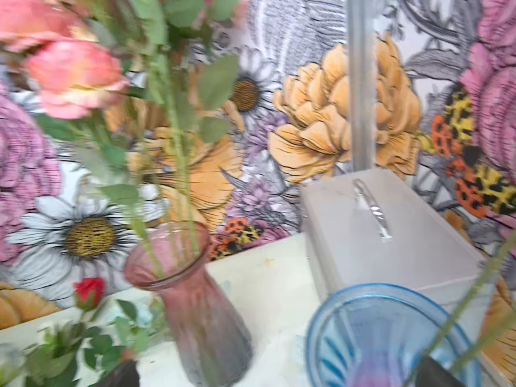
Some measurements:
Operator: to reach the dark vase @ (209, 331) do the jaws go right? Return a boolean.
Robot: false
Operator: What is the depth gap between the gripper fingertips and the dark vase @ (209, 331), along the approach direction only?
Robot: About 18.4 centimeters.
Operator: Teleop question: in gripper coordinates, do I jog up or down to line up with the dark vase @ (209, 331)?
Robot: Down.
